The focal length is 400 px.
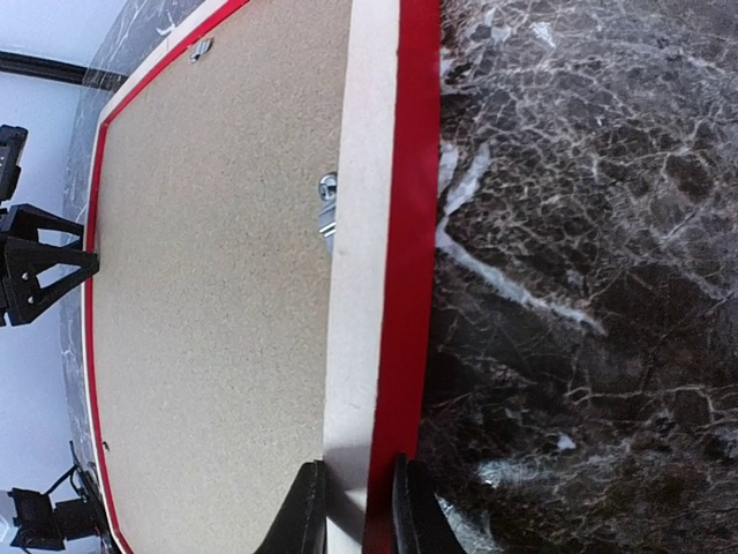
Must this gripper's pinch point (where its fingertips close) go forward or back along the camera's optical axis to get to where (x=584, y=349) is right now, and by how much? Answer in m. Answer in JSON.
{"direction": "back", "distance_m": 0.021}

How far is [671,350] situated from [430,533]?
0.06 metres

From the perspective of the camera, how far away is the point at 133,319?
227 millimetres

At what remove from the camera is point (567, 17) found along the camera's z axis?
71mm

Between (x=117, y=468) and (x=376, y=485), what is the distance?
1.069 ft

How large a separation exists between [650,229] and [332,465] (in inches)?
3.56

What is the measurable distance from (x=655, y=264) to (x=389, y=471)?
0.249 feet

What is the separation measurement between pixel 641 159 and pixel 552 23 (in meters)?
0.04

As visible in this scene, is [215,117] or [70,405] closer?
[215,117]

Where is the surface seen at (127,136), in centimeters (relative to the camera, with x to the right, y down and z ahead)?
(-17.6, -10.7, 25.2)

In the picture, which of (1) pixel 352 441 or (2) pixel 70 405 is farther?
(2) pixel 70 405

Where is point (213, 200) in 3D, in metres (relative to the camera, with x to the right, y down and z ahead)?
(-0.061, -0.033, 0.156)

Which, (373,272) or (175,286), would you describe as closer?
(373,272)

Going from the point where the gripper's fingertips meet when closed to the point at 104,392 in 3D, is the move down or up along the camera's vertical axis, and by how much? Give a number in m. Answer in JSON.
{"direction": "down", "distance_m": 0.051}

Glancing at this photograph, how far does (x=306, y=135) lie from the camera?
0.392 ft

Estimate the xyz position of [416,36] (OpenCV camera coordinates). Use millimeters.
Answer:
(15, -62, 88)

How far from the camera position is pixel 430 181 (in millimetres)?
93

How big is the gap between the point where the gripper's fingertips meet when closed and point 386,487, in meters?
0.009

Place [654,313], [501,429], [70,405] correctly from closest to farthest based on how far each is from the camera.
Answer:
1. [654,313]
2. [501,429]
3. [70,405]

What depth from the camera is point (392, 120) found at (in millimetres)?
85

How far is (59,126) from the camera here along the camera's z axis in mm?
570

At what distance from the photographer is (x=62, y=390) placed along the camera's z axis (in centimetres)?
57.8

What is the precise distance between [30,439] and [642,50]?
2.965ft

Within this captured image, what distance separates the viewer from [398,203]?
0.09 meters

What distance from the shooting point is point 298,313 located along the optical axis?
0.397 feet

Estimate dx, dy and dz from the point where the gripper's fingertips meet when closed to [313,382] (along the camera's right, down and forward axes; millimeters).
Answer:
(-14, -20, 22)

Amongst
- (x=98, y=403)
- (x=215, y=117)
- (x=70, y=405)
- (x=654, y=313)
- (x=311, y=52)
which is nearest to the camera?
(x=654, y=313)
